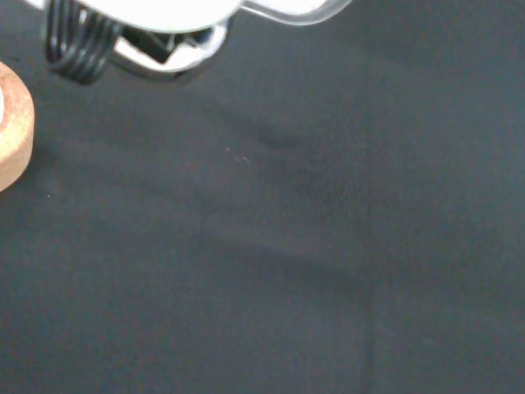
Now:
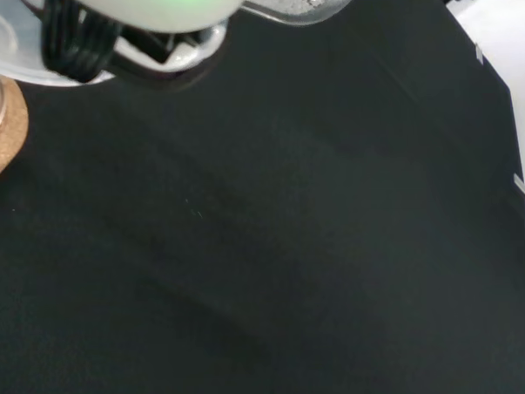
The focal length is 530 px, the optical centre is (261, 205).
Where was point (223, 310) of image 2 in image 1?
[294, 251]
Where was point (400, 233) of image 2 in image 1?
[498, 129]
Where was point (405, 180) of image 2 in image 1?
[492, 71]
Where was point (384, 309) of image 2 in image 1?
[495, 215]
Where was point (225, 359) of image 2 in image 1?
[308, 299]
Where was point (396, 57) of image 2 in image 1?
out of view
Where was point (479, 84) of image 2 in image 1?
out of view
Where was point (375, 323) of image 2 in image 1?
[487, 232]
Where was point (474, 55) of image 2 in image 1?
out of view
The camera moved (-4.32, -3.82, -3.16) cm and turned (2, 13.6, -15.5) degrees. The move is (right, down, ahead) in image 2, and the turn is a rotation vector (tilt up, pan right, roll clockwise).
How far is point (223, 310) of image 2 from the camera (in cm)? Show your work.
In image 1: (294, 251)
Lens distortion: small
Corrected for the turn = (294, 251) rotated by (-2, -13.6, 15.5) degrees = (152, 261)
Disparity in x = 152 - 223 = -71 px
Pixels from centre = 152 - 261 = -109 px
Depth = (focal length * move right - pixels from centre * move ahead) / disparity = (530 * (-4.32) - (-109) * (-3.16)) / (-71) = (-2289.6 - 344.44) / (-71) = -2634.04 / (-71) = 37.1 cm
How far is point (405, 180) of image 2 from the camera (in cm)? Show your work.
In image 1: (492, 71)
Lens distortion: small
Corrected for the turn = (492, 71) rotated by (-2, -13.6, 15.5) degrees = (376, 145)
Disparity in y = 145 - 180 = -35 px
Pixels from centre = 145 - 205 = -60 px
Depth = (focal length * move down - pixels from centre * move ahead) / disparity = (530 * (-3.82) - (-60) * (-3.16)) / (-35) = (-2024.6 - 189.6) / (-35) = -2214.2 / (-35) = 63.3 cm
